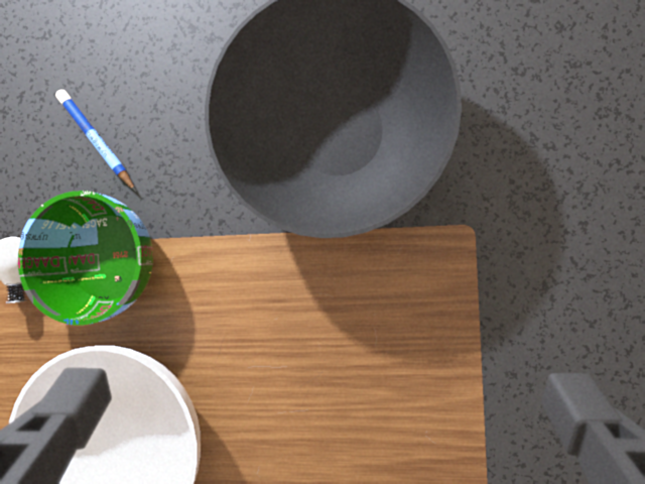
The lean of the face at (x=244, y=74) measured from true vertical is 26°.
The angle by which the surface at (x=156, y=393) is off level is 9°.
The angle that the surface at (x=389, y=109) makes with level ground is 15°.
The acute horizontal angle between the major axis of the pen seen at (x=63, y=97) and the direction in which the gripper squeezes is 50°.
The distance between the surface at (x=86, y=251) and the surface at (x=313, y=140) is 22.8 centimetres.
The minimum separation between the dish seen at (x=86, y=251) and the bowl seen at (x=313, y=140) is 8.9 centimetres.
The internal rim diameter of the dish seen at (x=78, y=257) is 10.1 centimetres.
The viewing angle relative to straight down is 8°.
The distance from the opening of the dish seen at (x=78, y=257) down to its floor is 4.2 centimetres.
